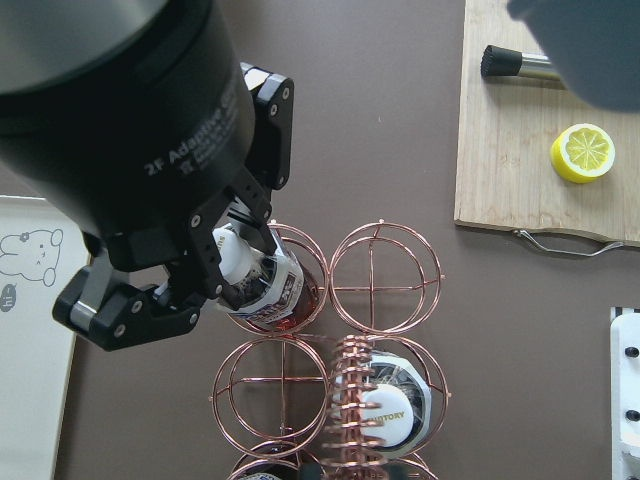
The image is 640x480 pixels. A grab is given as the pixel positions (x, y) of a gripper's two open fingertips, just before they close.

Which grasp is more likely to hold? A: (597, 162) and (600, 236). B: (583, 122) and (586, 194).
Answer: B

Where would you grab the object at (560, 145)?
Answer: [[552, 129], [604, 185]]

